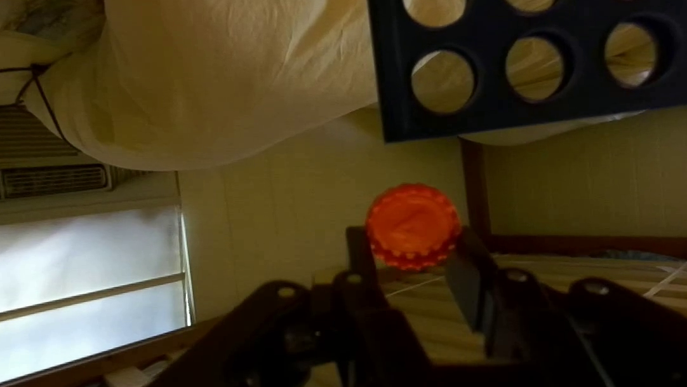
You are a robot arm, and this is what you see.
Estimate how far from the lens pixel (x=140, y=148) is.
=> It's about 523 millimeters away.
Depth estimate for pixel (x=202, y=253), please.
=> I'd estimate 1353 millimeters.
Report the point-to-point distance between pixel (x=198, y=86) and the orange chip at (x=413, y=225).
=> roughly 353 millimeters
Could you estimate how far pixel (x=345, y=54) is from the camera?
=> Around 491 millimeters.
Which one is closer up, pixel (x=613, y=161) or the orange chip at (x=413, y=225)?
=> The orange chip at (x=413, y=225) is nearer the lens.
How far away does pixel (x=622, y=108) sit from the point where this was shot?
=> Close to 173 millimeters.
